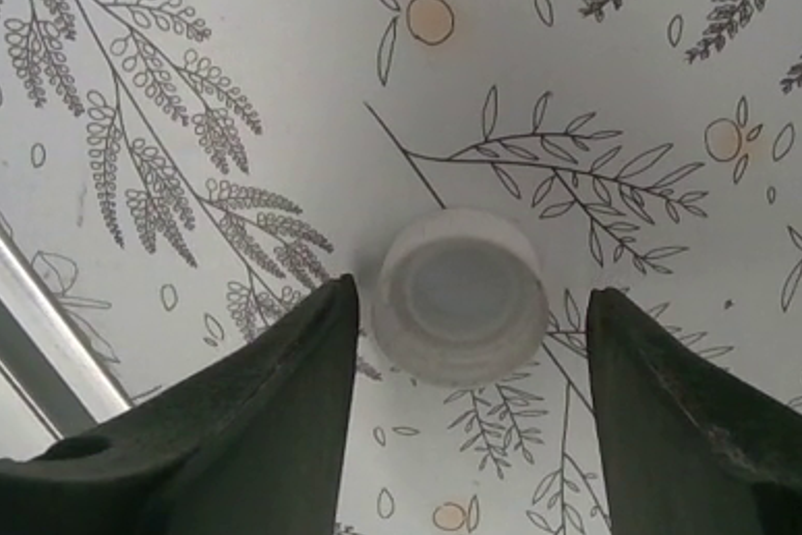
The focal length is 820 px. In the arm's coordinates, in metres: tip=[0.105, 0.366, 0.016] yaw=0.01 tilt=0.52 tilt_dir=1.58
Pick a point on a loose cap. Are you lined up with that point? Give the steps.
Loose cap: pixel (461, 297)
Going straight down, the gripper lands at: (471, 285)
Error right in the picture ≈ -0.002 m
Error up in the picture ≈ -0.003 m
Picture right, in the arm's axes = (cos(yaw), sin(yaw)) = (cos(0.01), sin(0.01)) = (1.000, 0.010)
Picture up, in the arm's axes = (-sin(yaw), cos(yaw)) = (-0.010, 1.000)
Move = error right × picture right + error up × picture up = -0.002 × (1.000, 0.010) + (-0.003) × (-0.010, 1.000) = (-0.002, -0.003) m
New position = tip + move = (0.105, 0.366) + (-0.002, -0.003) = (0.103, 0.363) m
Length of the move = √((-0.002)² + (-0.003)²) = 0.004 m
Lined up (within 0.02 m)? 0.004 < 0.02, so yes
